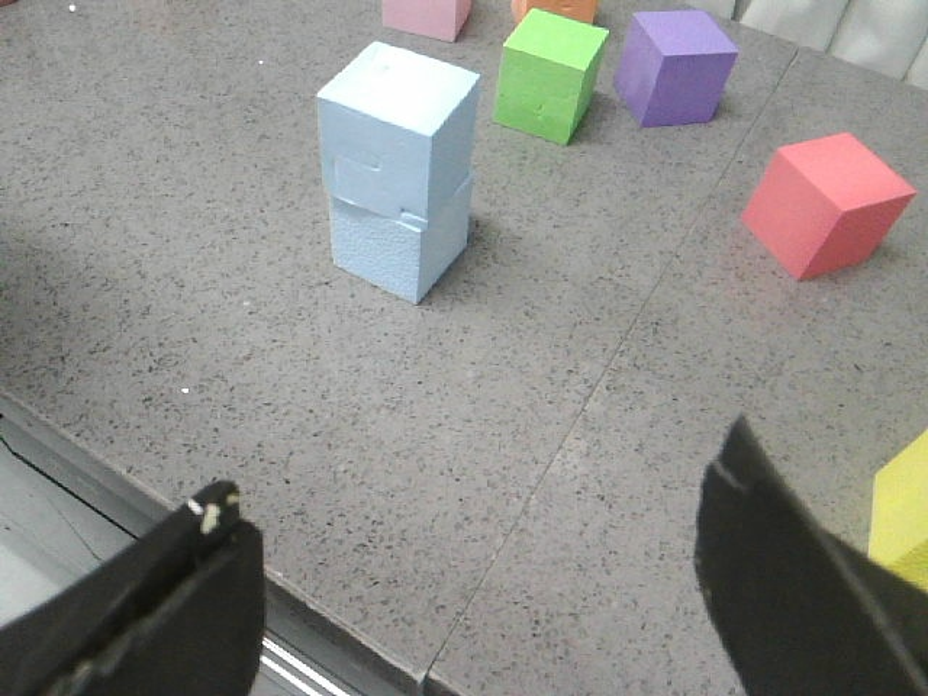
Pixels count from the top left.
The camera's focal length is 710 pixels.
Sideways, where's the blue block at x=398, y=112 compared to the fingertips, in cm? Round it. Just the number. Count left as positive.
3
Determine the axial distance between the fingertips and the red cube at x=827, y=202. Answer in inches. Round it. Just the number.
13
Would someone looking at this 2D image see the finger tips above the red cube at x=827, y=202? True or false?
false
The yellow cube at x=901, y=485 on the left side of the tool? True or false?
false
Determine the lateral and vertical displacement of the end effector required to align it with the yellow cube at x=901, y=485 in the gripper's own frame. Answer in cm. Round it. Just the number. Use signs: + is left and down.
-20, 12
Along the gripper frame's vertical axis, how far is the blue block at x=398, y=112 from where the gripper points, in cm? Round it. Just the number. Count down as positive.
-5
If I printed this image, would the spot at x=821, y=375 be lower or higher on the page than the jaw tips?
higher
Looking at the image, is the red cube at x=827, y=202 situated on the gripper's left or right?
right
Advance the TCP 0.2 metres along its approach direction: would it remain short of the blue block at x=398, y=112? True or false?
true
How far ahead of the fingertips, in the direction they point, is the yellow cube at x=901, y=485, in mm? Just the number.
198
